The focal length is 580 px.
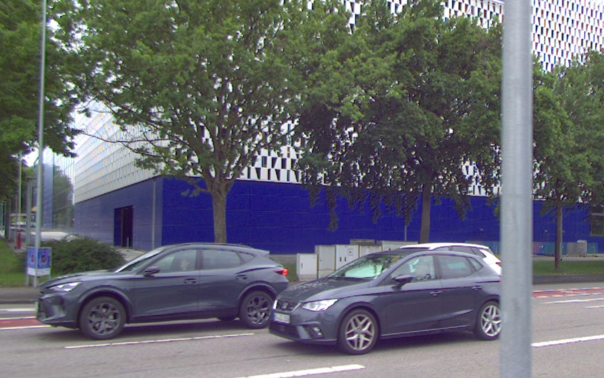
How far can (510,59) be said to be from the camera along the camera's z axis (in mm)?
3012

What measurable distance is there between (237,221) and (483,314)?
30179 mm

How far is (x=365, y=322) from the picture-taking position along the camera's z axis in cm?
805

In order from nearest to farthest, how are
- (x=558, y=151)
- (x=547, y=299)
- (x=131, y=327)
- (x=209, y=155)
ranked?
(x=131, y=327) → (x=547, y=299) → (x=209, y=155) → (x=558, y=151)

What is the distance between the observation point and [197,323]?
420 inches

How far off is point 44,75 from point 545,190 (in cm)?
3103

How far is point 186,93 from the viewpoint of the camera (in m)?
19.5

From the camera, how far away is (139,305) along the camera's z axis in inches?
383

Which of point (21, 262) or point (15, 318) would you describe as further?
point (21, 262)

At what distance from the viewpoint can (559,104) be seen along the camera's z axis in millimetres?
30287

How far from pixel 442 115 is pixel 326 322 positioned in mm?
19803

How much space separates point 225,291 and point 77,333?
8.07 feet

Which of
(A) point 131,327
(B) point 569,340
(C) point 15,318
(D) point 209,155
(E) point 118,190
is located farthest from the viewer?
(E) point 118,190

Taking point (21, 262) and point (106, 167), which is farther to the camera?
point (106, 167)

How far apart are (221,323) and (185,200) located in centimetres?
2688

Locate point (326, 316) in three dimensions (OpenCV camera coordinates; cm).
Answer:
(34, 168, 793)

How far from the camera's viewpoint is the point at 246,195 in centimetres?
3877

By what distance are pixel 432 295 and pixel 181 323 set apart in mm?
4685

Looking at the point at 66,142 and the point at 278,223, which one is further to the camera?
the point at 278,223

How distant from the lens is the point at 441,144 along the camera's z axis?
1087 inches

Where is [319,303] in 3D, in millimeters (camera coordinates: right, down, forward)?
(257, 1536, 8082)

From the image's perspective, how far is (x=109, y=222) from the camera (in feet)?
167

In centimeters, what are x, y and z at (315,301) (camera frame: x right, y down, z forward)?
(20, 151, 810)
